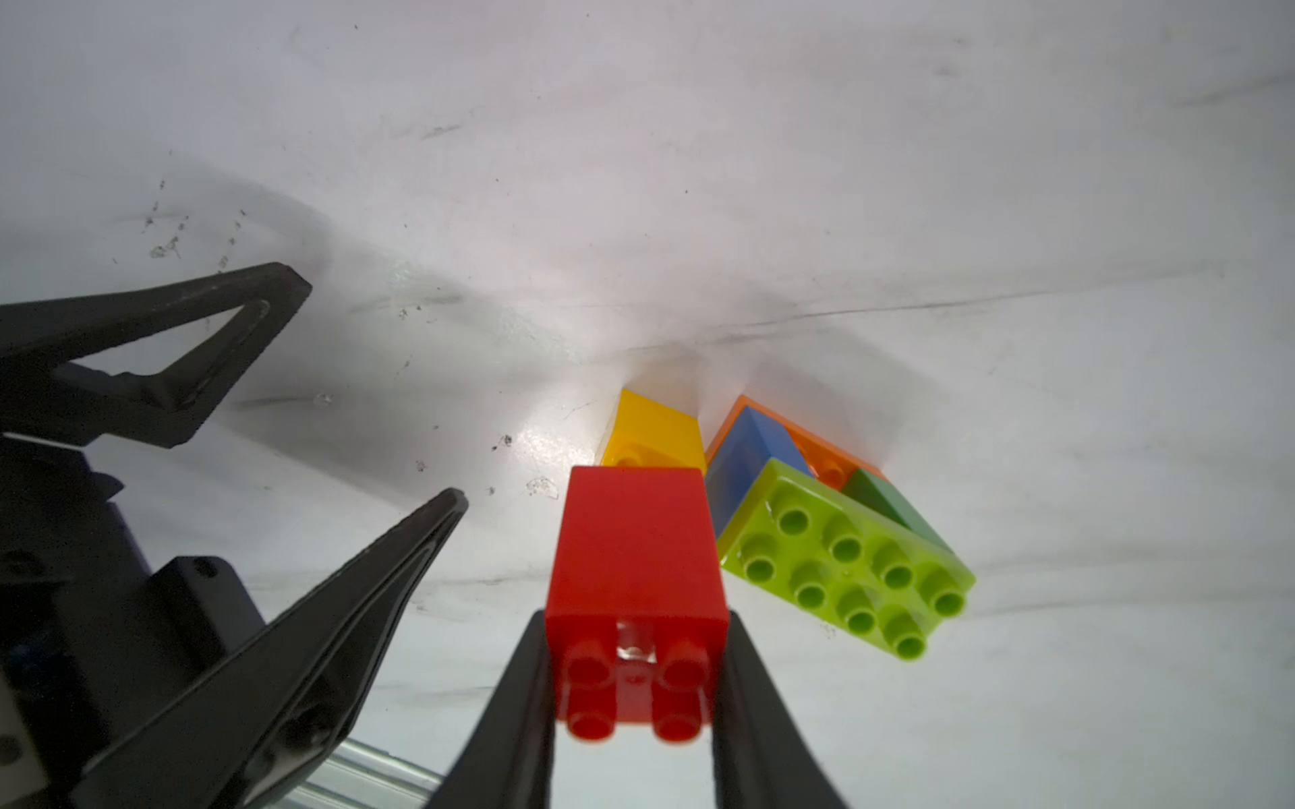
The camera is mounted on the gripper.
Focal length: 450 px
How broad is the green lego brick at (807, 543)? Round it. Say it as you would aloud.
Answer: Three centimetres.
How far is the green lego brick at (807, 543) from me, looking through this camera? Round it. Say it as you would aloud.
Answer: Twelve centimetres.
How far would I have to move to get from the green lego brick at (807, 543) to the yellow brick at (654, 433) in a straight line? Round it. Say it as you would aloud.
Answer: Five centimetres.
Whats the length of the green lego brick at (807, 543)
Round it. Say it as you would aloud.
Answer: Six centimetres.
